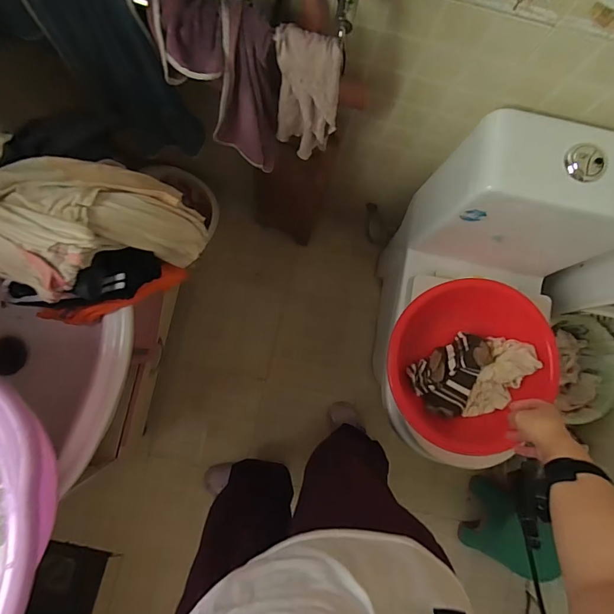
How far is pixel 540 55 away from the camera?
60.5 cm

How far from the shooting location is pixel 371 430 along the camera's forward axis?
49.28 inches

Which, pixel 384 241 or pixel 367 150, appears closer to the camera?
pixel 367 150

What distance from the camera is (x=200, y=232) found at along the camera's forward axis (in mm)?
605

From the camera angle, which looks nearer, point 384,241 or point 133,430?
point 133,430

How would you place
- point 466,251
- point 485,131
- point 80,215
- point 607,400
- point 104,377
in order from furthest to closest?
1. point 607,400
2. point 466,251
3. point 485,131
4. point 104,377
5. point 80,215

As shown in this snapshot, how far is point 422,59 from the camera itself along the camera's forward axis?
2.159 feet

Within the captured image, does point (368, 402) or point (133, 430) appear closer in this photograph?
point (133, 430)

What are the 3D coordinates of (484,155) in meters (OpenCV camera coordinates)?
(0.294, -0.251, 0.679)

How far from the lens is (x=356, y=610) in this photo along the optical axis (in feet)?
1.11

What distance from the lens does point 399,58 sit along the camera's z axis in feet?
2.17

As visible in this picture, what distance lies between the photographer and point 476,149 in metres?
0.69

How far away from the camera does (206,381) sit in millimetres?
1257

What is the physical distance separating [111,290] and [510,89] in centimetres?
69.6

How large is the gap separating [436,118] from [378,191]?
0.34 meters

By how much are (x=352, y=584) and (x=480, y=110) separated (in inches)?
30.13

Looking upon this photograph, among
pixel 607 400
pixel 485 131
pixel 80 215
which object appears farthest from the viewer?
pixel 607 400

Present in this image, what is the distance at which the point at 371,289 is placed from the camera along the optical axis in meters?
1.26

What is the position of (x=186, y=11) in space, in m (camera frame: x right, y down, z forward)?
(-0.150, -0.367, 0.508)

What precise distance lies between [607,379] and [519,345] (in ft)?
1.50

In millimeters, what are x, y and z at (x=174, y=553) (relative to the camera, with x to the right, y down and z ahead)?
(-385, 719, 1192)

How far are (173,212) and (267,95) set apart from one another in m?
0.25

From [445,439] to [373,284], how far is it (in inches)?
20.23
